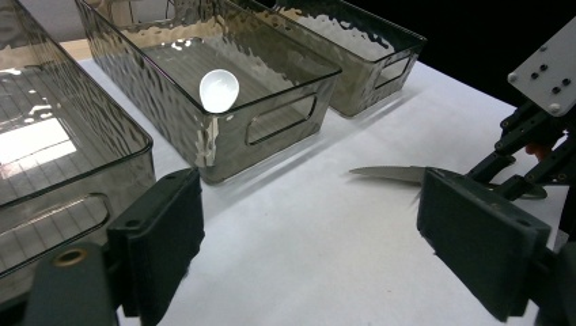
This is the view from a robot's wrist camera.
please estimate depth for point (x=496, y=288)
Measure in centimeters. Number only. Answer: 6.9
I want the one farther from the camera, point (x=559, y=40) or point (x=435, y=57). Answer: point (x=435, y=57)
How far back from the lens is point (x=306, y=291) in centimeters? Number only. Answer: 20.4
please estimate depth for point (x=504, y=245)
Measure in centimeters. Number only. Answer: 6.6
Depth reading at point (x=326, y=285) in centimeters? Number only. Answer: 20.9
